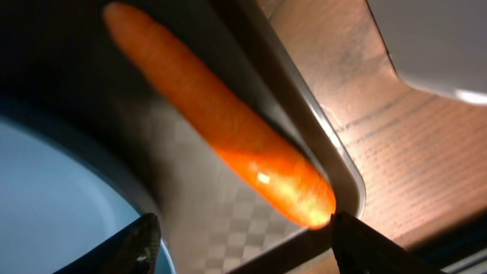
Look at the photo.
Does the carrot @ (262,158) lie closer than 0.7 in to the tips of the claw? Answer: Nope.
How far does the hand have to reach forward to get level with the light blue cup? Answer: 1.5 in.
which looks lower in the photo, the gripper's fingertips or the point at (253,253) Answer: The point at (253,253).
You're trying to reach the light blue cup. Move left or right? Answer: Left.
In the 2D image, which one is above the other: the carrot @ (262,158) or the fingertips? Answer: The carrot @ (262,158).
